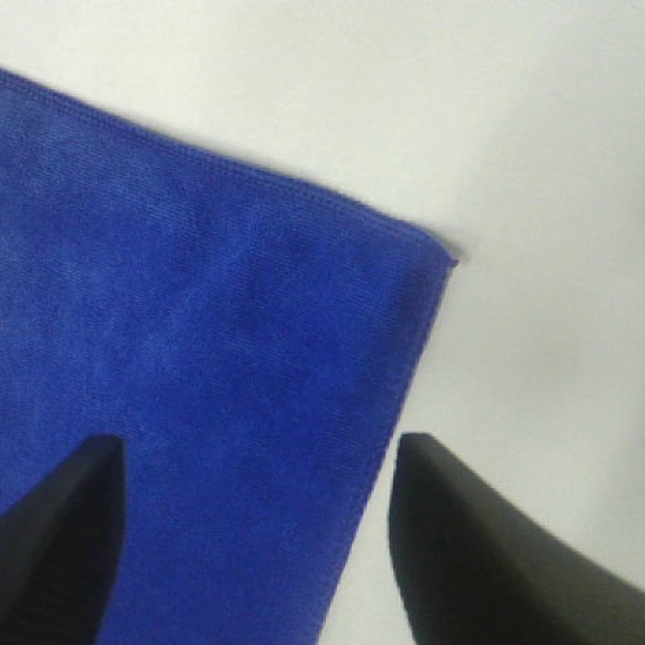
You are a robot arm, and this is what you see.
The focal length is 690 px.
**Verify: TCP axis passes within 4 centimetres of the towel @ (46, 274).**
No.

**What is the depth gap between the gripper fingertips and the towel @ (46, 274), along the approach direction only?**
14.5 centimetres.

